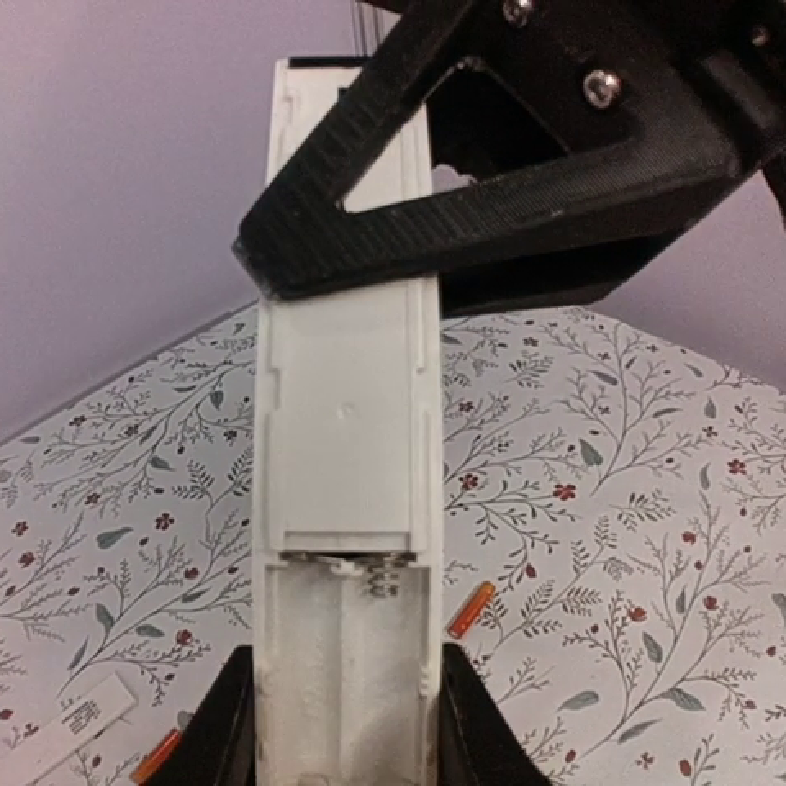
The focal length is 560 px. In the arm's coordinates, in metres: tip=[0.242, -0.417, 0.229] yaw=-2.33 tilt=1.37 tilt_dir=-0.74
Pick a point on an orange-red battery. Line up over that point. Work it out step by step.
Orange-red battery: at (482, 596)
Spot straight below the gripper: (345, 674)
Gap right in the picture ~ 0.068 m
Gap up in the picture ~ 0.145 m
Picture right, in the arm's axes = (cos(yaw), sin(yaw)) = (cos(-2.33), sin(-2.33)) = (-0.688, -0.725)
Picture up, in the arm's axes = (-sin(yaw), cos(yaw)) = (0.725, -0.688)
Move = gap right * picture right + gap up * picture up = 0.068 * (-0.688, -0.725) + 0.145 * (0.725, -0.688) = (0.058, -0.149) m
Target = tip + move = (0.242, -0.417) + (0.058, -0.149) = (0.300, -0.566) m
Length of the move = sqrt(0.058**2 + (-0.149)**2) = 0.160 m
Already lined up (within 0.02 m)? 0.160 >= 0.02, so no
